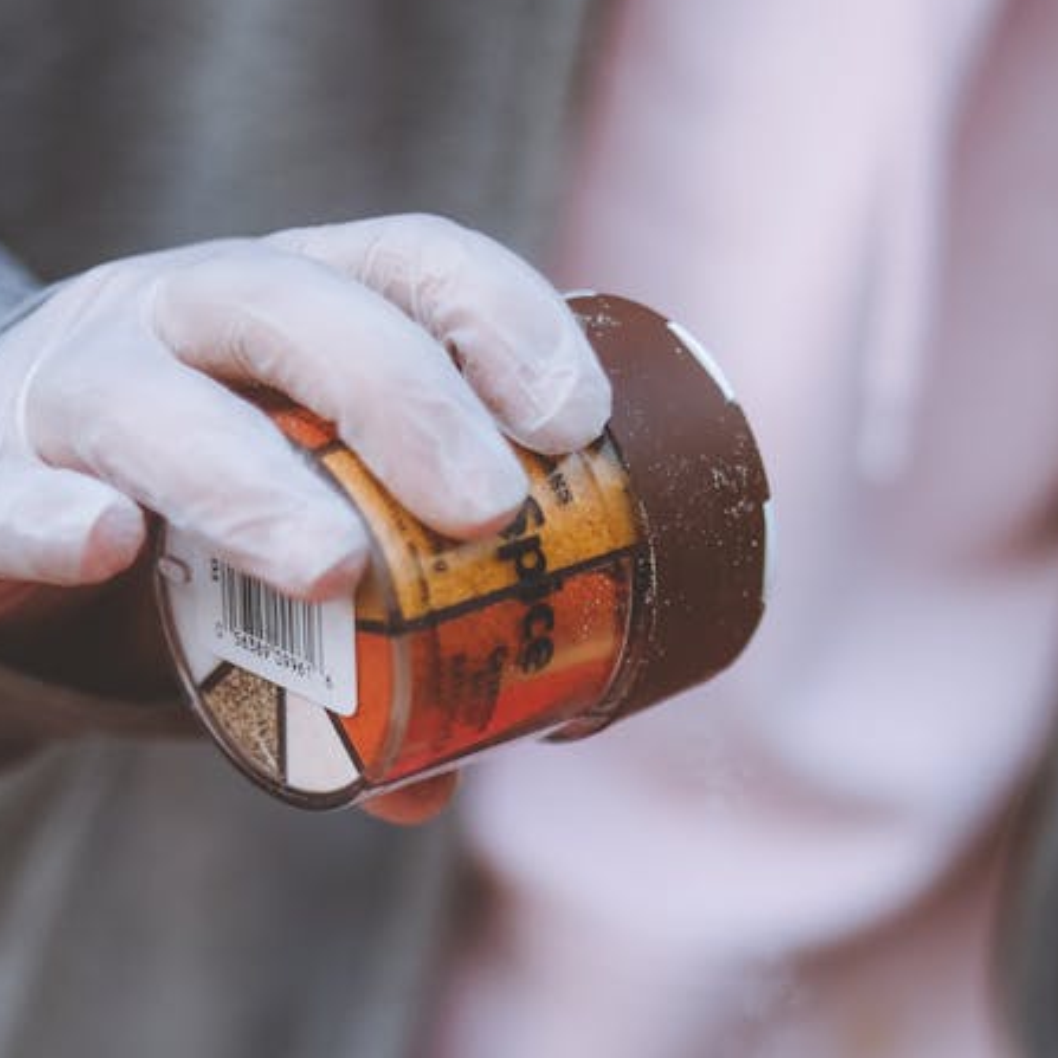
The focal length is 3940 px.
the spice jar width: 76 millimetres.
the spice jar camera range: 681 millimetres.
approx. length of the brown jar lid: 69 millimetres.
est. length of the spice jar: 109 millimetres.
